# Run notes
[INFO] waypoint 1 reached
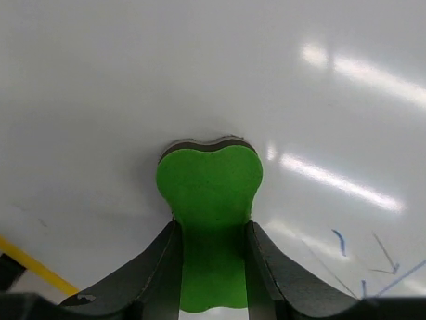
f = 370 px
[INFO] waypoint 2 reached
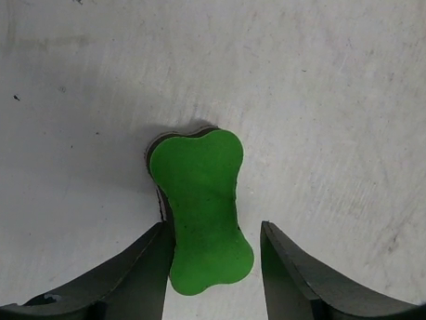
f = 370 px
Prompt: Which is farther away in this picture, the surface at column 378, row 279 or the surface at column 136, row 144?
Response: The surface at column 378, row 279.

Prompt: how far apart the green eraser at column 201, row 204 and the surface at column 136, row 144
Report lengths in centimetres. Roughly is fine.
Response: About 4 cm.

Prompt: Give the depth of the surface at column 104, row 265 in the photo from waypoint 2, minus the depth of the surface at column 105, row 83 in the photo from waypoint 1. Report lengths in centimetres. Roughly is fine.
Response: -4 cm.

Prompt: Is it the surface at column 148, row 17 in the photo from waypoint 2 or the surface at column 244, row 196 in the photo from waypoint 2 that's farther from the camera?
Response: The surface at column 244, row 196 in the photo from waypoint 2.

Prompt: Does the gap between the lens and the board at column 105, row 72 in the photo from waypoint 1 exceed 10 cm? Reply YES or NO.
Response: YES.

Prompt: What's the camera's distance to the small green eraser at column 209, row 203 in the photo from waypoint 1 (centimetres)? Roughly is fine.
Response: About 13 cm.

